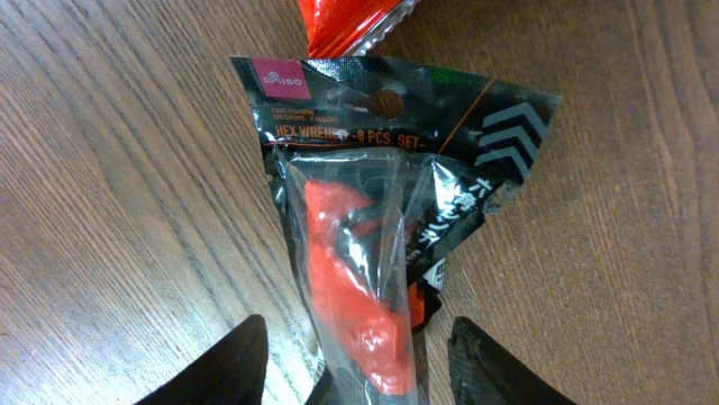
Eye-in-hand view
So how far away from us is pixel x=663, y=152 in this picture, in cm? -> About 11.8 cm
Is pixel x=355, y=52 nearer to the point the photo was taken from than pixel x=152, y=199? (Y/N) -> Y
Guess how far pixel x=178, y=223 is from the lens. Answer in cm. -> About 13.0 cm
Can you tell me which is farther away, pixel x=558, y=23 or pixel x=463, y=269? -> Pixel x=463, y=269
